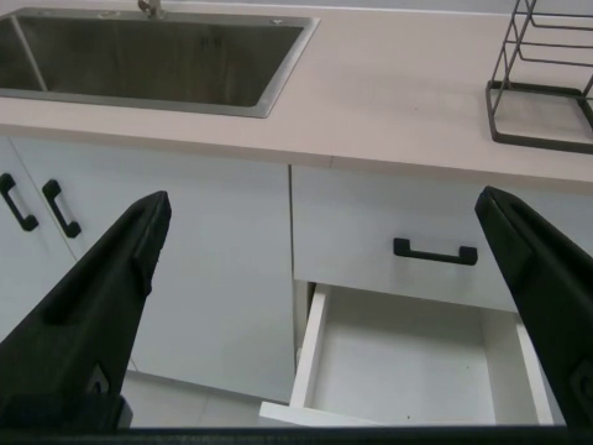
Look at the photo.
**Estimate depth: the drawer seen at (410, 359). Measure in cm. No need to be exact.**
~70 centimetres

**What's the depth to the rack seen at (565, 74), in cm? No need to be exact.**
~62 centimetres

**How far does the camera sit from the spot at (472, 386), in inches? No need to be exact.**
~26 inches

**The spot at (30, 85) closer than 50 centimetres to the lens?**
no

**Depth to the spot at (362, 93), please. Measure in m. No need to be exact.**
~0.56 metres

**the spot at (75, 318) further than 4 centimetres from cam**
yes

